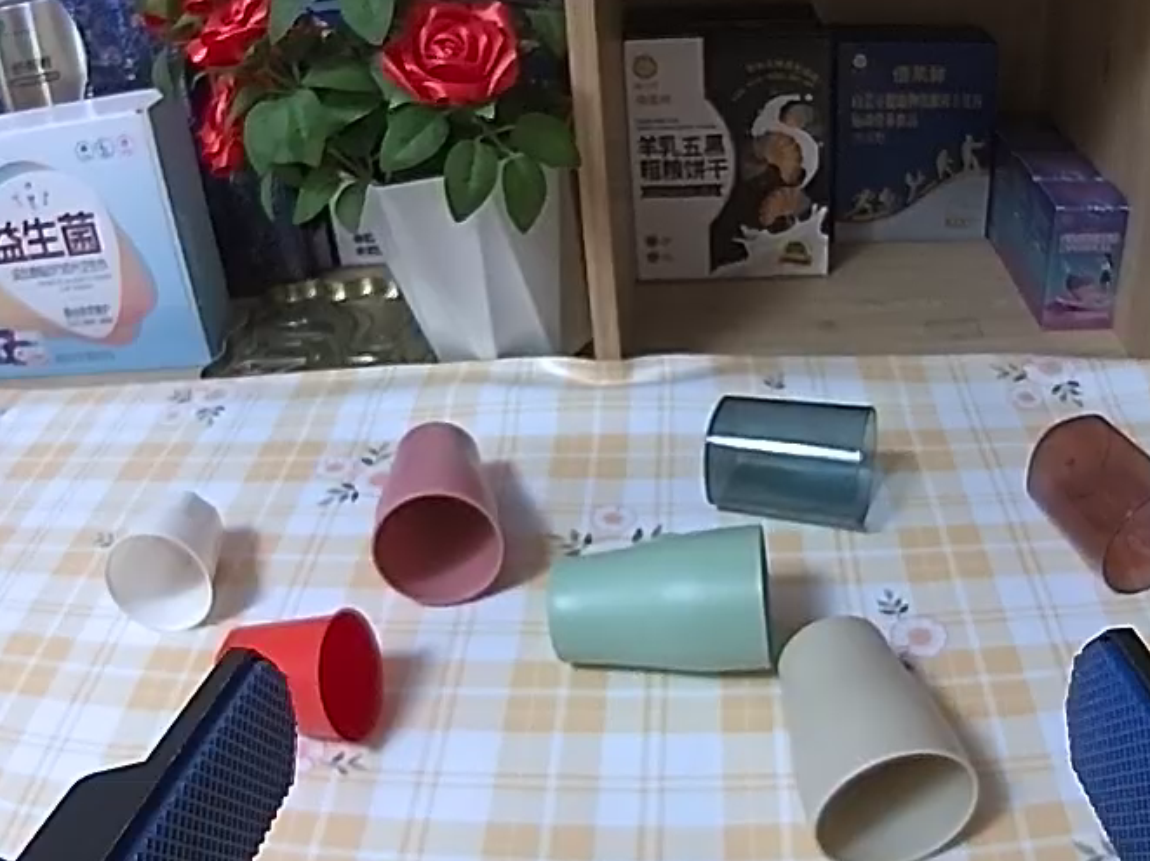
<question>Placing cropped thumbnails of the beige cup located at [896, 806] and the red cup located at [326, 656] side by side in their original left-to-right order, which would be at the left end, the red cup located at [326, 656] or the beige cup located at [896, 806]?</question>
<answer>The red cup</answer>
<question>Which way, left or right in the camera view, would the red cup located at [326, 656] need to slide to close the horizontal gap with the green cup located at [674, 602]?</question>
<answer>Right</answer>
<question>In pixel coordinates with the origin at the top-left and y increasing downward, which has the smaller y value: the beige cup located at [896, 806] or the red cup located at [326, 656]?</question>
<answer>The red cup</answer>
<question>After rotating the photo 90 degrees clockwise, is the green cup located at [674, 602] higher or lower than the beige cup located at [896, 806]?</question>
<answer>Higher</answer>
